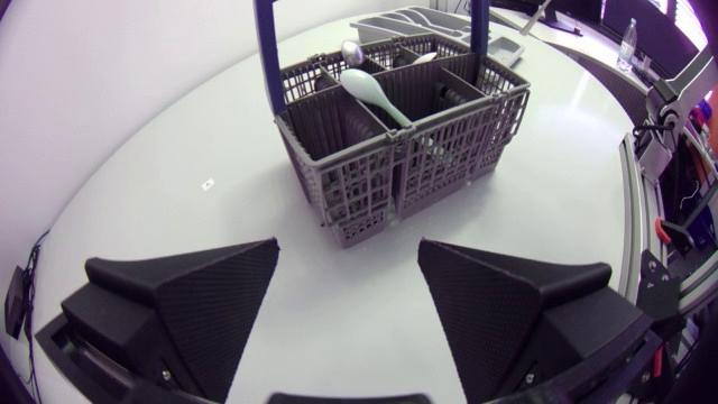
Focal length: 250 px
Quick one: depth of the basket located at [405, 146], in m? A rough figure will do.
0.17
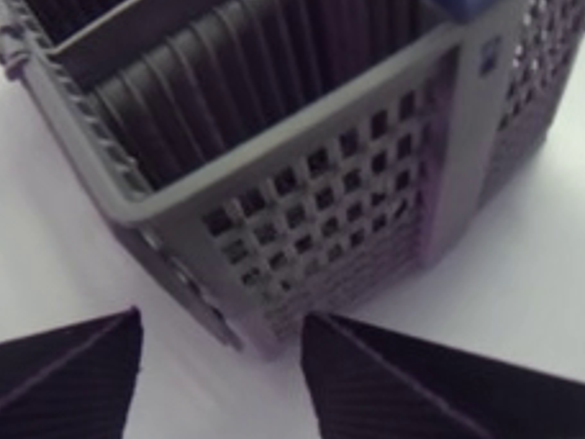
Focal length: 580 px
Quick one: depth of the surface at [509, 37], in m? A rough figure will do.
0.11
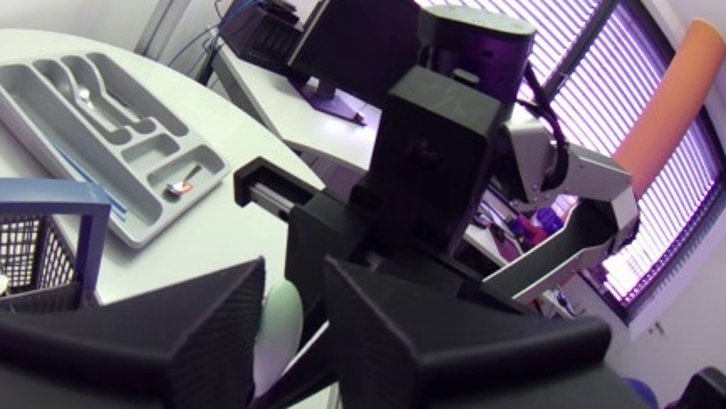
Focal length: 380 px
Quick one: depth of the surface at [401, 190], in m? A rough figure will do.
0.16
